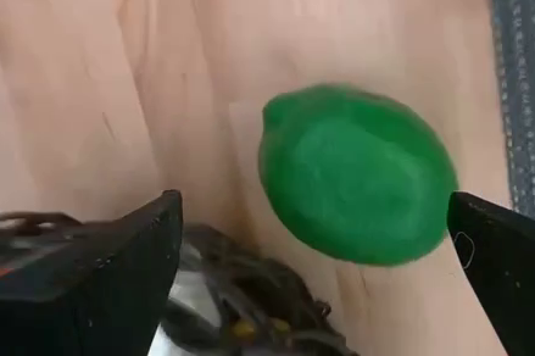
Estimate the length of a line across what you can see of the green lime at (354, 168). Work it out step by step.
Physical span: about 6.4 cm
Endpoints: (332, 256), (374, 94)
Span in the image = sqrt((374 - 332)^2 + (256 - 94)^2) = 167 px
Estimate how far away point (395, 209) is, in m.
0.14
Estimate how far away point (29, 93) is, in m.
0.24
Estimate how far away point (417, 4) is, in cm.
17.0
